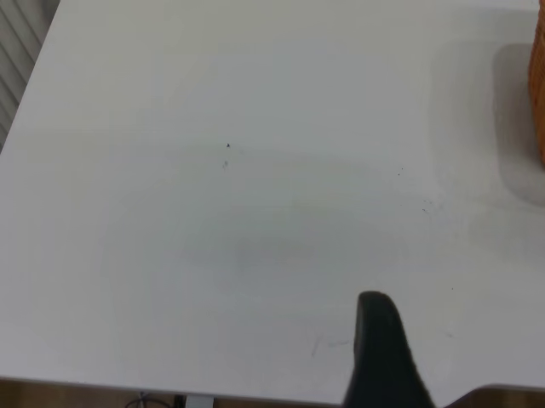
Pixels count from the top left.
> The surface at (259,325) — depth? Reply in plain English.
Approximately 16.8 in.
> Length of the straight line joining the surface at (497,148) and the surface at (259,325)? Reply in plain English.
roughly 11.4 in
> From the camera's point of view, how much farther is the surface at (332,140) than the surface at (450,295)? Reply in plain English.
The surface at (332,140) sits 2.7 in further back.
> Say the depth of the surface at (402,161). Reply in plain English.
19.8 in or so.
